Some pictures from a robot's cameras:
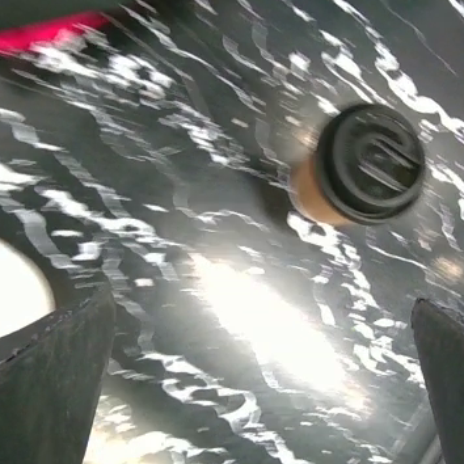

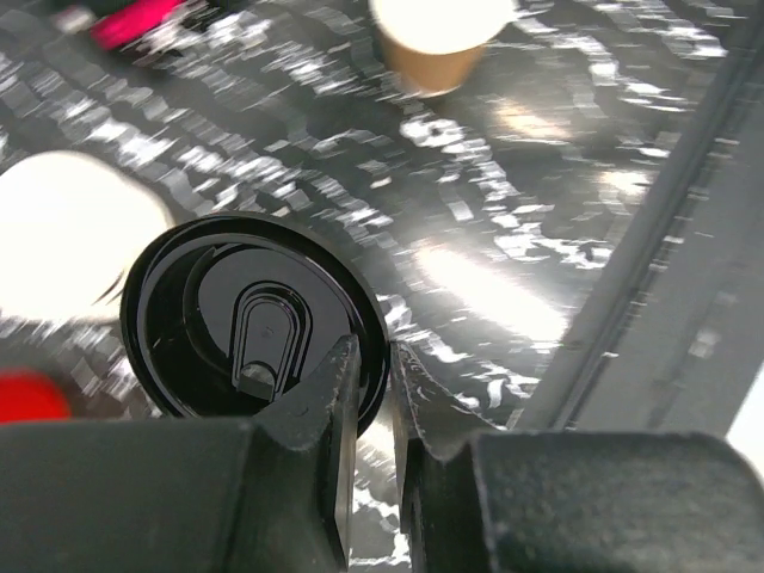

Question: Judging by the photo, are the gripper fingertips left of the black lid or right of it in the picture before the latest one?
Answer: Left.

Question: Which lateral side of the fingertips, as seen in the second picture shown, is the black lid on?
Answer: Left.

